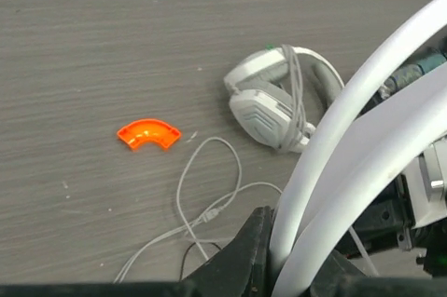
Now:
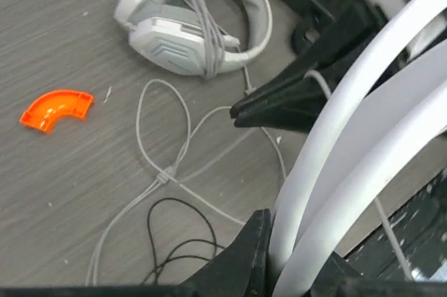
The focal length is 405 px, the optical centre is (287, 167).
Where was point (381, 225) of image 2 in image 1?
out of view
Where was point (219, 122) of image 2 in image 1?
[270, 193]
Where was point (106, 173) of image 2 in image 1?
[166, 201]
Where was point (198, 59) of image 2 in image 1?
[279, 133]
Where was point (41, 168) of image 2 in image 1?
[115, 177]
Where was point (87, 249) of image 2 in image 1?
[123, 261]
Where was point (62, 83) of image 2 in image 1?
[161, 115]
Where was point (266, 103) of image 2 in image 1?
hidden
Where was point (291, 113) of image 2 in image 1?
hidden
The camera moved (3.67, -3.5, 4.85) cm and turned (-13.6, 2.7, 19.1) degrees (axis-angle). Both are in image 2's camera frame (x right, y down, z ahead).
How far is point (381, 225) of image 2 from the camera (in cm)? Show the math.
In image 1: out of view, so can't triangulate
Estimated depth ≈ 61.0 cm
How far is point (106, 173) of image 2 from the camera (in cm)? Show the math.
In image 1: (166, 201)
Lens distortion: small
With the camera's turn undone = (166, 201) rotated by (13.6, -2.7, -19.1) degrees = (148, 148)
Disparity in x = 148 - 106 = 42 px
Pixels from centre = 148 - 287 = -139 px
Depth = (focal length · move right - pixels from centre · move ahead) / disparity = (405 · 3.67 - (-139) · 4.85) / 42 = (1486.35 - (-674.15)) / 42 = 2160.5 / 42 = 51.4 cm
